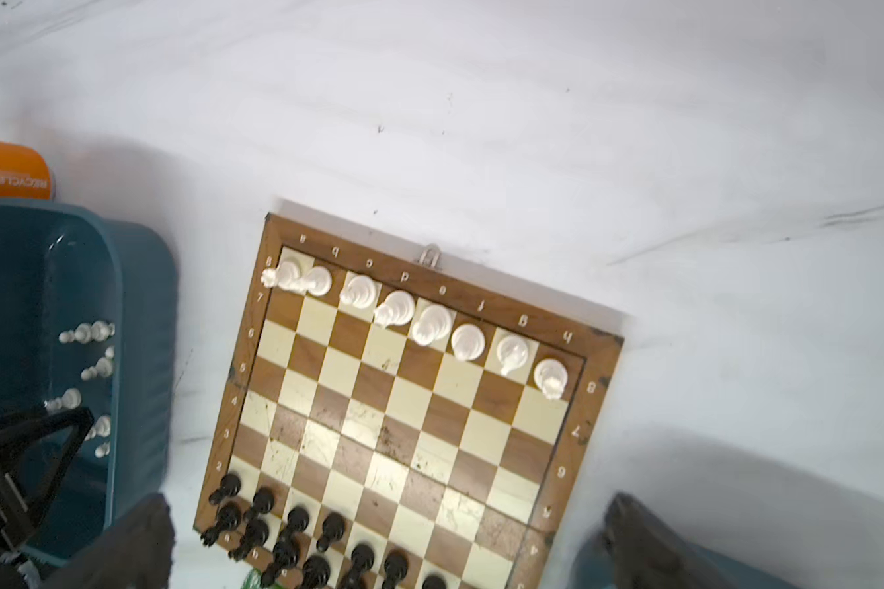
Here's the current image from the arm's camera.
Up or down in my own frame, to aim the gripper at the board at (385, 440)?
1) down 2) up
1
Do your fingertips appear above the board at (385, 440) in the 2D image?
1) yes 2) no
2
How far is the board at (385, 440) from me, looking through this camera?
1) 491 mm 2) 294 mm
2
